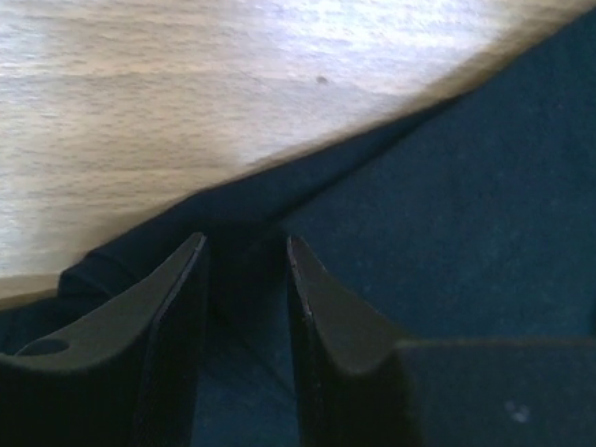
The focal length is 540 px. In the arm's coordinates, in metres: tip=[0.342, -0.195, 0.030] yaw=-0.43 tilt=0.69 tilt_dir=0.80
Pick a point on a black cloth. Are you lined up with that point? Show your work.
Black cloth: at (529, 207)
Where the gripper would land if lowered vertically: (235, 233)
Gap right in the image: about 0.103 m
Gap up in the image: about 0.001 m
Image right, in the arm's axes = (cos(yaw), sin(yaw)) = (cos(-0.43), sin(-0.43)) = (0.909, -0.417)
Image up, in the arm's axes = (-sin(yaw), cos(yaw)) = (0.417, 0.909)
Move = gap right * image right + gap up * image up = 0.103 * (0.909, -0.417) + 0.001 * (0.417, 0.909) = (0.094, -0.042) m
Target = tip + move = (0.342, -0.195) + (0.094, -0.042) = (0.436, -0.237) m
Length of the move = sqrt(0.094^2 + (-0.042)^2) = 0.103 m
Lined up (within 0.02 m)? 0.103 >= 0.02, so no
